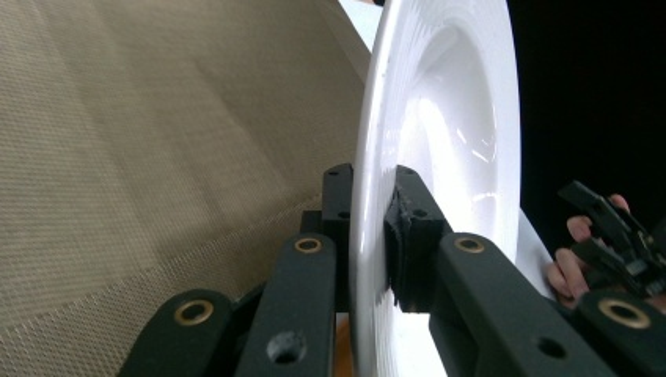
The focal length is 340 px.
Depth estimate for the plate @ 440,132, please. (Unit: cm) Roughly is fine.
around 19 centimetres
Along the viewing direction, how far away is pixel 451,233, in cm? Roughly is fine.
around 8 centimetres
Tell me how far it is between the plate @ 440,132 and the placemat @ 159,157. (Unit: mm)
around 154 millimetres
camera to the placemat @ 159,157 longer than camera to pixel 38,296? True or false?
true
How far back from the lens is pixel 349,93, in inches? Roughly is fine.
around 13 inches
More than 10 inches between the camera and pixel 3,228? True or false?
false
